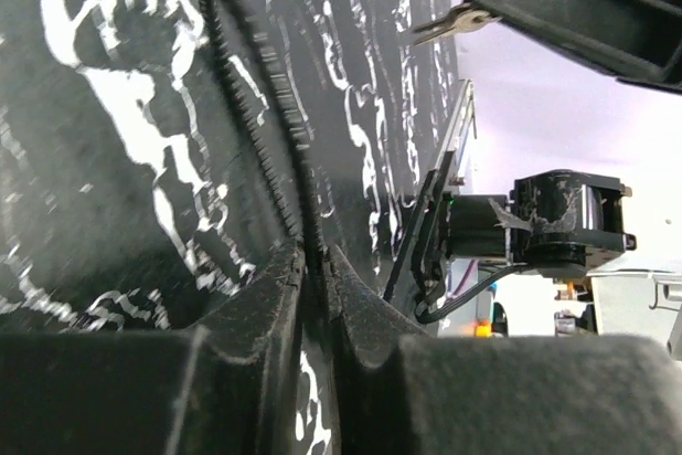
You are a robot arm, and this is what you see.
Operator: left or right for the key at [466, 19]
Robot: That's right.
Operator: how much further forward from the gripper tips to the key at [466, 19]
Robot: Roughly 3.9 inches.
